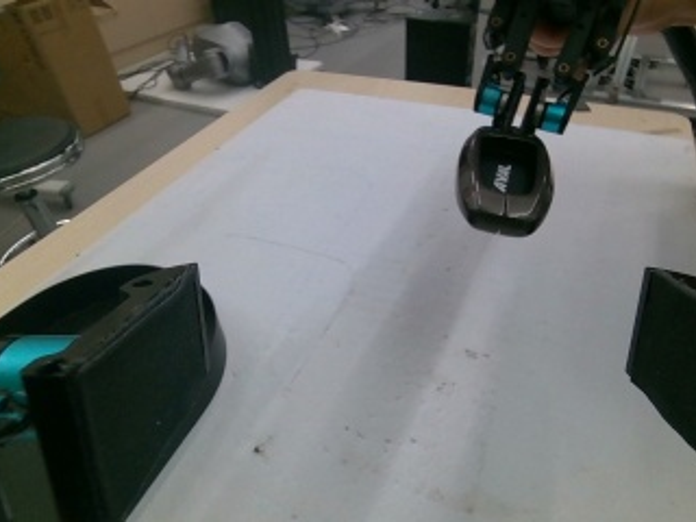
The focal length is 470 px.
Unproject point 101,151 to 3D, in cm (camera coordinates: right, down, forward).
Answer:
(-106.4, -47.6, 208.5)

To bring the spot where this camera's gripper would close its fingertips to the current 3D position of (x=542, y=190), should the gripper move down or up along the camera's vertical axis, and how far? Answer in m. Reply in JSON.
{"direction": "up", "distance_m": 0.041}

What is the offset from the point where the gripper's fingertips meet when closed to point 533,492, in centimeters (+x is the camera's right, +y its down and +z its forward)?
(8.4, 11.6, 13.2)

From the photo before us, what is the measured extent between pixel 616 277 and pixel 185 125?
223.3 centimetres

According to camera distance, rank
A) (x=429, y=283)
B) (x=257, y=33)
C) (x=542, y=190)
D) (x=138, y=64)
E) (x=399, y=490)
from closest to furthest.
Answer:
1. (x=542, y=190)
2. (x=399, y=490)
3. (x=429, y=283)
4. (x=257, y=33)
5. (x=138, y=64)

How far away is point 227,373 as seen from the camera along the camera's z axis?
1.038ft

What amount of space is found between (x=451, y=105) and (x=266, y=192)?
30.9 cm

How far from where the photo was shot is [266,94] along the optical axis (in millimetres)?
733

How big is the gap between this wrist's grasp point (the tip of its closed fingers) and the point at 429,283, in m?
0.26

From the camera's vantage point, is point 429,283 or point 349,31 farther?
point 349,31

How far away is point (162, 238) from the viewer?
0.43 metres

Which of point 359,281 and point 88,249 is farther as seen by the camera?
point 88,249

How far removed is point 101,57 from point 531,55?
2.23 m

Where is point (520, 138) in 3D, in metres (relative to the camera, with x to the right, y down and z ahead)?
(0.090, -0.064, 0.241)

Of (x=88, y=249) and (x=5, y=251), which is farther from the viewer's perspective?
(x=5, y=251)

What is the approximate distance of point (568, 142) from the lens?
1.769 ft

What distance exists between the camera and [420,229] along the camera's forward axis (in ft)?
1.40

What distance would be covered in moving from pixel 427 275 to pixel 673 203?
0.865 feet

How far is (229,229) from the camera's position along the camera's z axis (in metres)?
0.44

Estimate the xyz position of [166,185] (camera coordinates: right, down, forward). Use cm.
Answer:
(-20.0, -8.3, 53.1)

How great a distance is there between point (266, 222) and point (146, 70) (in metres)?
2.71

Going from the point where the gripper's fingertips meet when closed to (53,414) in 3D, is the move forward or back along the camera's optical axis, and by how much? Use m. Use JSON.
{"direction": "back", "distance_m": 0.057}

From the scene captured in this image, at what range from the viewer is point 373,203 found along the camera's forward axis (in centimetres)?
46.1

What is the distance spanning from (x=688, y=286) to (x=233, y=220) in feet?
1.34

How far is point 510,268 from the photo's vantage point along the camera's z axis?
1.245 ft

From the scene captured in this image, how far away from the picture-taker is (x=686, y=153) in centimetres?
50.4

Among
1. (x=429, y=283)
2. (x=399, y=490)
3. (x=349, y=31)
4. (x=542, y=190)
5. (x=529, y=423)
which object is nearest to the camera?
(x=542, y=190)
